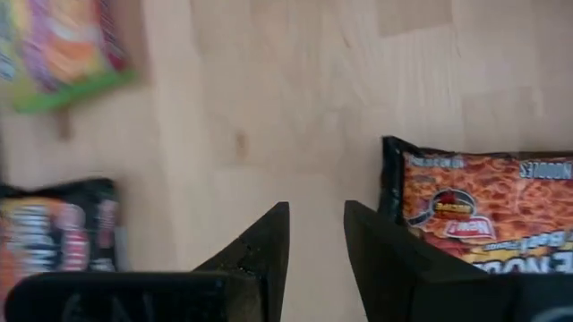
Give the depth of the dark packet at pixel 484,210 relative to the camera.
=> 16.5 centimeters.
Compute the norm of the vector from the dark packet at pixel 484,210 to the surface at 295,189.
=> 11.8 centimeters.
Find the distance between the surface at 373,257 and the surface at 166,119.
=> 21.0 centimeters.
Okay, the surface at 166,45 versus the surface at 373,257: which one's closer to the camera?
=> The surface at 373,257.
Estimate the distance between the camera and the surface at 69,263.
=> 23.2 centimeters.
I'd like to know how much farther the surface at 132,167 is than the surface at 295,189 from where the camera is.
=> 3.3 centimeters.
